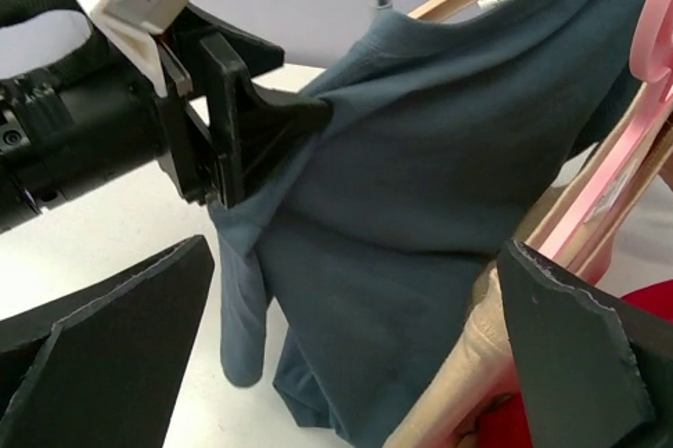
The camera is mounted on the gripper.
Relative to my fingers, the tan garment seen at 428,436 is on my right.
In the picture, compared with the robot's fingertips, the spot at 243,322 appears lower.
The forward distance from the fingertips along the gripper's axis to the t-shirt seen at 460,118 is 187 mm.
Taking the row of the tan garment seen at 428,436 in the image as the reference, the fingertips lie above it.
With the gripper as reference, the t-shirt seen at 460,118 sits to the right.
